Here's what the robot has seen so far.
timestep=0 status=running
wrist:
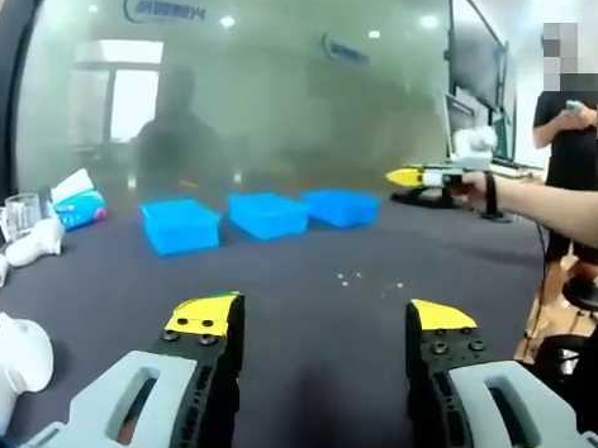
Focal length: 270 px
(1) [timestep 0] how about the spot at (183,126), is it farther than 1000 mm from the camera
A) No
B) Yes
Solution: A)
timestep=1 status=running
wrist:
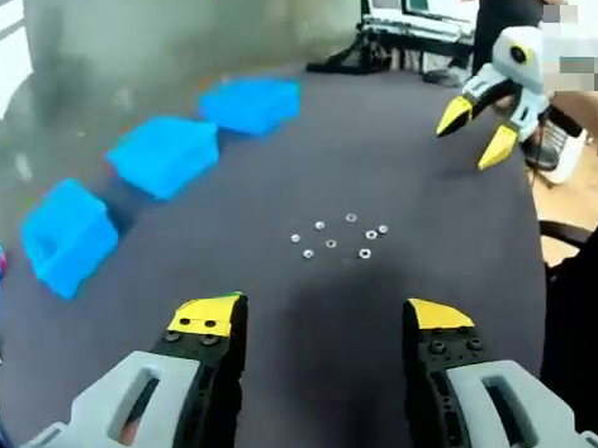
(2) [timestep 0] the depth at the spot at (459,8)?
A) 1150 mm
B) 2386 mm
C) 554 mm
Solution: C)
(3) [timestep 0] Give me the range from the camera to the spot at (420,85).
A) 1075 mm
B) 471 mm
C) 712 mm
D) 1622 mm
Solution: A)
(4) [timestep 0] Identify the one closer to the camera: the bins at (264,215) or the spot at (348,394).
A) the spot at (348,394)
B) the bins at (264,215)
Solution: A)
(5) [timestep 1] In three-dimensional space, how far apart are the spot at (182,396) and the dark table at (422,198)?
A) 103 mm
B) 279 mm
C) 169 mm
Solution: B)
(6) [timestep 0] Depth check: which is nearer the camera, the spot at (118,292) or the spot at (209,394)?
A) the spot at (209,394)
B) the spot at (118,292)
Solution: A)
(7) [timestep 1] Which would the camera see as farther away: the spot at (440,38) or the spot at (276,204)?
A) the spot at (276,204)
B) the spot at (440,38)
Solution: B)
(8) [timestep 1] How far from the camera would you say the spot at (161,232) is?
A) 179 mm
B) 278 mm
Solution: B)
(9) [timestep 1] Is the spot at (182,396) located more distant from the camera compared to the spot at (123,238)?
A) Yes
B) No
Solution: B)
